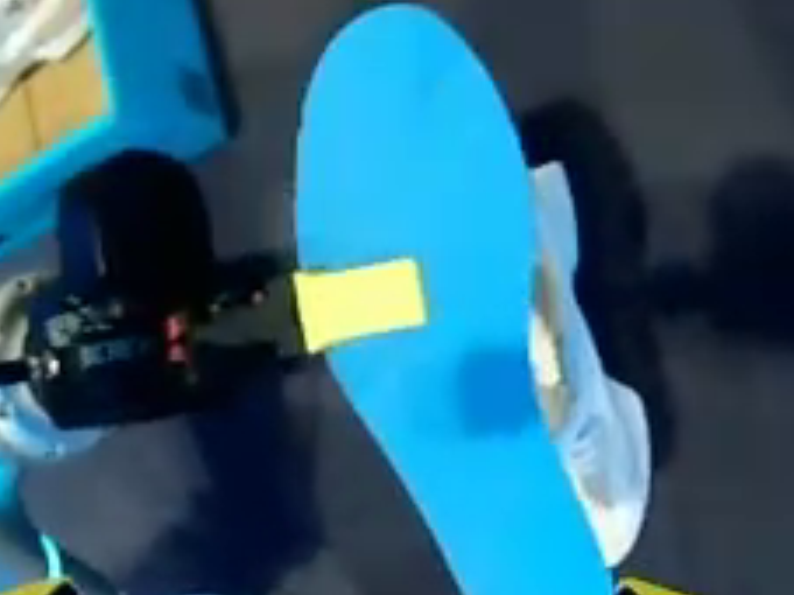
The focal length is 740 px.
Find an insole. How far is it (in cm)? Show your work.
Position in the image: (445, 323)
Endpoints: (326, 359), (532, 317)
Size in the image = √((532 - 326)² + (359 - 317)²) = 210 px
Real size ≈ 7.5 cm
Depth = focal length × real size / size in the image = 740 × 7.5 / 210 = 26.4 cm
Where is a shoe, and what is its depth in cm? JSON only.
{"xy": [585, 421], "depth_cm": 40.7}
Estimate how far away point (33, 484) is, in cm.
74.2
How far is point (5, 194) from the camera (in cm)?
52.8
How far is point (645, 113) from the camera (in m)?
0.456
